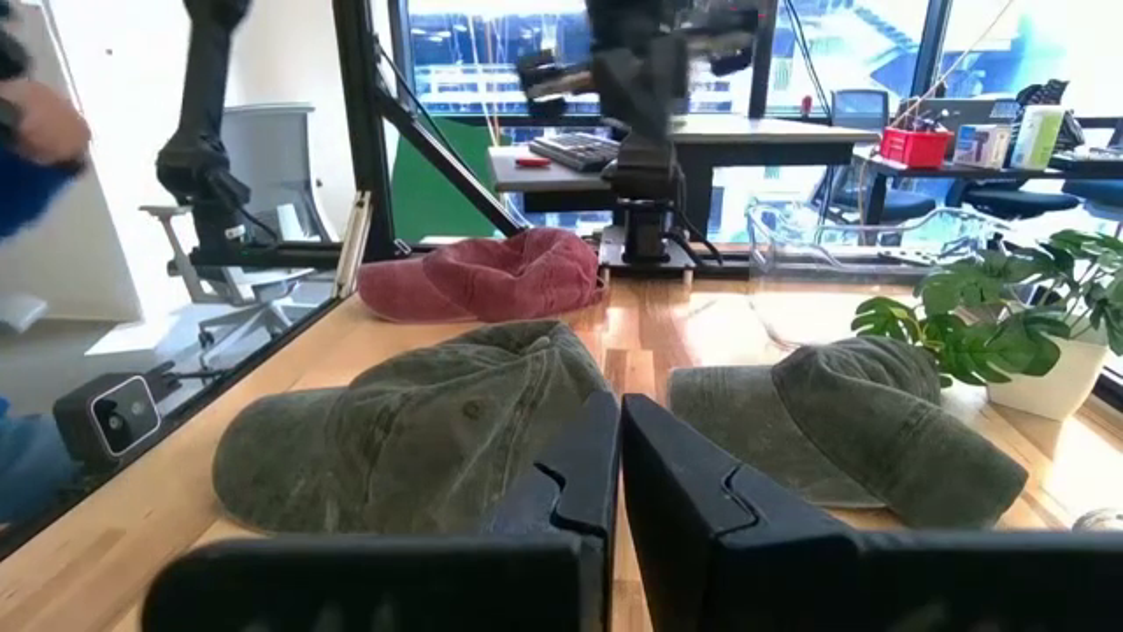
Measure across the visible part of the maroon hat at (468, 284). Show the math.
Actual size ≈ 26.1 cm
Edge pixels: (365, 301), (597, 263)
Apparent size = √((597 - 365)² + (301 - 263)²) = 235 px
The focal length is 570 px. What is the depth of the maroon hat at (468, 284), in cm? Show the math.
Distance = focal length × actual size / apparent size = 570 × 26.1 / 235 = 63.3 cm
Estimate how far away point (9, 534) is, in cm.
32.9
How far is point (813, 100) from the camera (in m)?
3.068
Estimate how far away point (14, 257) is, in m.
2.542
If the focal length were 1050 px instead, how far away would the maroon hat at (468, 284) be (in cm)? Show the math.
Distance = focal length × actual size / apparent size = 1050 × 26.1 / 235 = 116.6 cm
